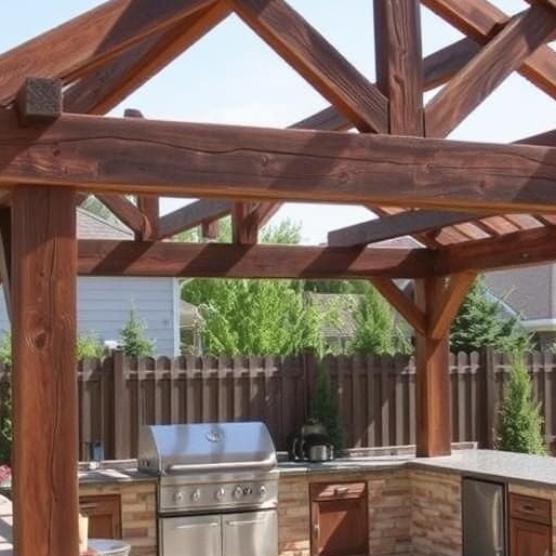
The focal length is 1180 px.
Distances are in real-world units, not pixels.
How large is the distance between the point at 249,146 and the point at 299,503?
17.4 feet

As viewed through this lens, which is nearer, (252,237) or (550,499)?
(550,499)

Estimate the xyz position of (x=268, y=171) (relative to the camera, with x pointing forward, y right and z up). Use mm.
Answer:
(5473, -43, 496)

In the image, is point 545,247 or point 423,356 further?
point 423,356

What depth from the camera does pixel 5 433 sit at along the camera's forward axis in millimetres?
11526

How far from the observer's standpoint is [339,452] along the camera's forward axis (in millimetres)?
11978

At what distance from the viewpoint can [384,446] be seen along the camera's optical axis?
1284 cm

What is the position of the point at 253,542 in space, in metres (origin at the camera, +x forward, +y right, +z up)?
(9.74, -0.20, -2.19)

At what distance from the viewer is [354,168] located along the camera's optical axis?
563cm

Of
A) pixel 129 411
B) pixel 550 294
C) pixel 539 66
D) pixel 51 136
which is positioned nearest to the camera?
pixel 51 136

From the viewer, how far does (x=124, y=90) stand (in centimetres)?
660

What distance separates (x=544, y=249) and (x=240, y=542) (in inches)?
135

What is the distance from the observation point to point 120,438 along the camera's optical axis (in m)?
11.9

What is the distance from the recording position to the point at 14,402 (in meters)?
5.32

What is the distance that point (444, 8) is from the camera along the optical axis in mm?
6521

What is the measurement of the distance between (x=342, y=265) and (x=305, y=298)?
2336 cm

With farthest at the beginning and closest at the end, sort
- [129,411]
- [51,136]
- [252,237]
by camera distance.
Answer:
1. [129,411]
2. [252,237]
3. [51,136]

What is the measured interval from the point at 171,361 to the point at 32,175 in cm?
724

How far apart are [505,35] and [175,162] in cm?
196

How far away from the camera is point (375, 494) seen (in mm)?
10404

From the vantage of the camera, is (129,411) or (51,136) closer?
(51,136)

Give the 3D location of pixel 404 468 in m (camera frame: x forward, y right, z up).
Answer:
(10.47, 1.12, -1.70)

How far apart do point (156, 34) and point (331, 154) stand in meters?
1.12
